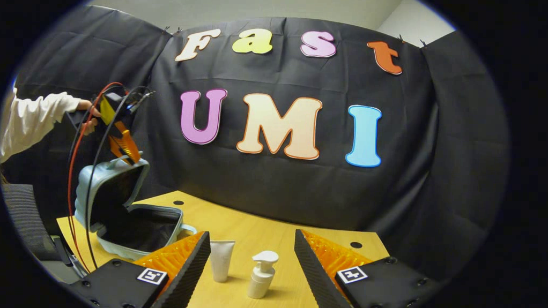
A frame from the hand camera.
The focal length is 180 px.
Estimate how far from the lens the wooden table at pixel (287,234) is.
Roughly 62.0 cm.
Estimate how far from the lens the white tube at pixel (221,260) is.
Roughly 28.4 cm.
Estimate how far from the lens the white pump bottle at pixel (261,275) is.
Roughly 24.6 cm.
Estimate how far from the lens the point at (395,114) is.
Roughly 66.5 cm.
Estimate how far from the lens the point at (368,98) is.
Roughly 71.0 cm.
